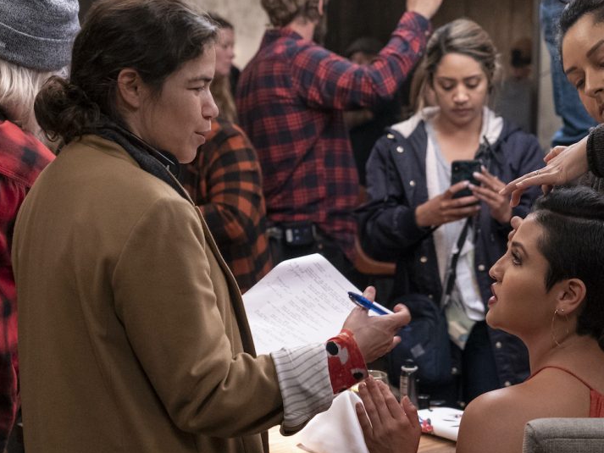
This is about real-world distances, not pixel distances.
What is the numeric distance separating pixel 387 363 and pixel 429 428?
1217mm

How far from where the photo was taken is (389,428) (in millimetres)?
1741

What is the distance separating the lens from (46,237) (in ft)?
4.75

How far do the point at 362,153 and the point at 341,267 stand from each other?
22.5 inches

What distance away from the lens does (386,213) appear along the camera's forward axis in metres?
3.13

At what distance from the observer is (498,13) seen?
3.83 meters

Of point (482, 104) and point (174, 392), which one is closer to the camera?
point (174, 392)

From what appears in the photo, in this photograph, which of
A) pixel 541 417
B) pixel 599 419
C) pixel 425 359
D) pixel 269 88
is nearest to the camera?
pixel 599 419

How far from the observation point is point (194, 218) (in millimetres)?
1432

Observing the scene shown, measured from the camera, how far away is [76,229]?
4.60ft

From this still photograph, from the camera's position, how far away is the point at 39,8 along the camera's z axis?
216cm

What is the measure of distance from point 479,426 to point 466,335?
1360mm

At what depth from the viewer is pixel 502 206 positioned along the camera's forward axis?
294 cm

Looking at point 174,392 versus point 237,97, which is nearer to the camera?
point 174,392

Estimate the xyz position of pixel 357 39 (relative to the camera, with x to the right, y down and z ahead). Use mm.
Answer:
(261, -873, 4157)

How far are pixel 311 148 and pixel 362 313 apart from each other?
87.2 inches

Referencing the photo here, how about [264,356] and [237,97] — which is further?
[237,97]

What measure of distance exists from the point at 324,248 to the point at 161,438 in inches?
93.4

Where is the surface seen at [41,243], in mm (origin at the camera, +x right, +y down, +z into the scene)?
(-426, 28, 1459)

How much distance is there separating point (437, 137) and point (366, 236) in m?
0.46

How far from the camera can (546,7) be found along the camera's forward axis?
3.56 m

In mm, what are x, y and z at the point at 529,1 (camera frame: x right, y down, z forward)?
(960, -953, 3768)

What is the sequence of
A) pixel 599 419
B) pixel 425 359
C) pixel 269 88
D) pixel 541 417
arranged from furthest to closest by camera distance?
pixel 269 88, pixel 425 359, pixel 541 417, pixel 599 419
